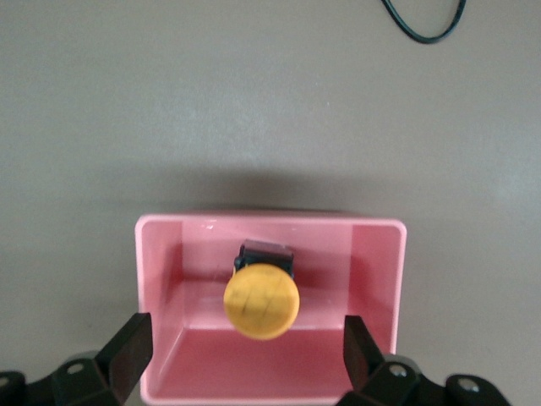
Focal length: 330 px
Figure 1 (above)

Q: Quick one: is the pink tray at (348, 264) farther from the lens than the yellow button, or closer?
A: farther
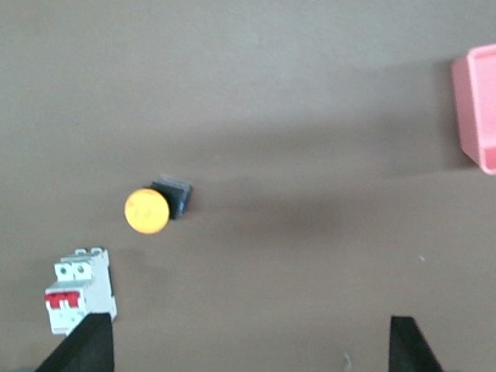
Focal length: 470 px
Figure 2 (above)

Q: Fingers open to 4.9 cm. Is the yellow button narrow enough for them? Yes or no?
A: Yes.
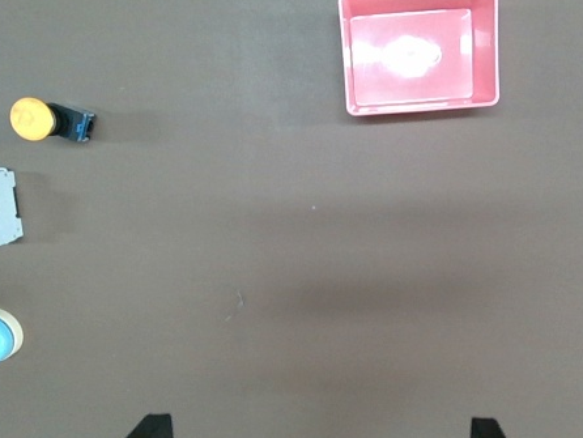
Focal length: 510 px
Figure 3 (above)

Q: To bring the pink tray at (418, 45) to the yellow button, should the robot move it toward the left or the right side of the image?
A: left
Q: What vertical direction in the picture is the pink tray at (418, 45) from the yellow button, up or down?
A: up
